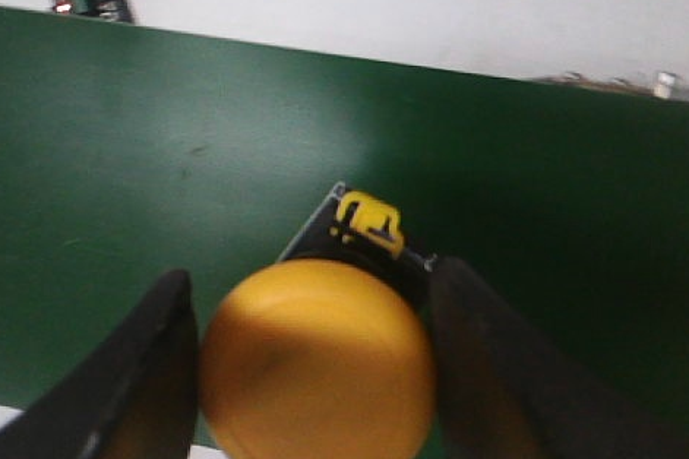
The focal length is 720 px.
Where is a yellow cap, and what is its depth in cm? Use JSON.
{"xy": [318, 358], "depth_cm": 10.1}
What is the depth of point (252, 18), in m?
0.326
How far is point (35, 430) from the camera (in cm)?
7.2
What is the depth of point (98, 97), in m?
0.264
